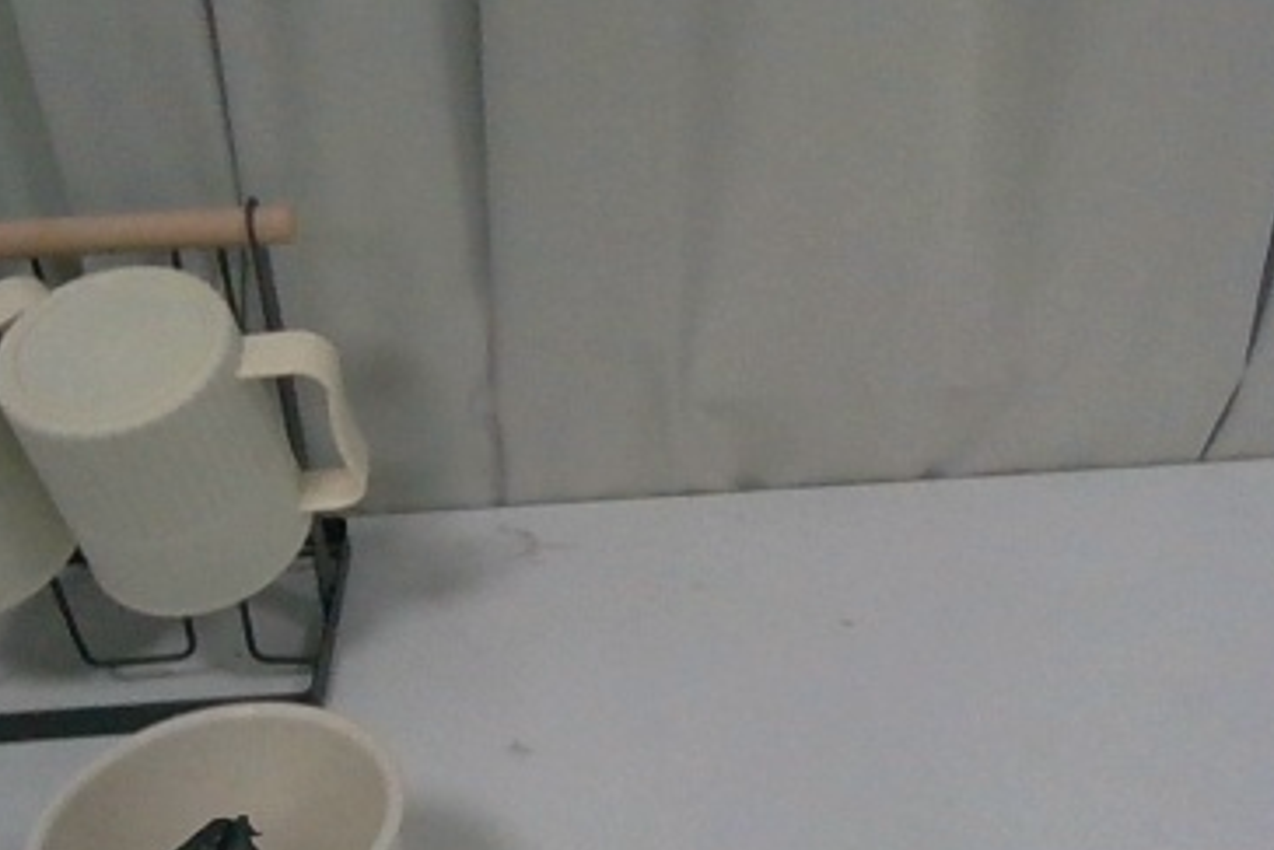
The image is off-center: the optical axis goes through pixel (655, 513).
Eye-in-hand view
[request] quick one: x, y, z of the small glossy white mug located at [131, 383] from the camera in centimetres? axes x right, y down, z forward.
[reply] (-16.0, -4.0, 42.3)
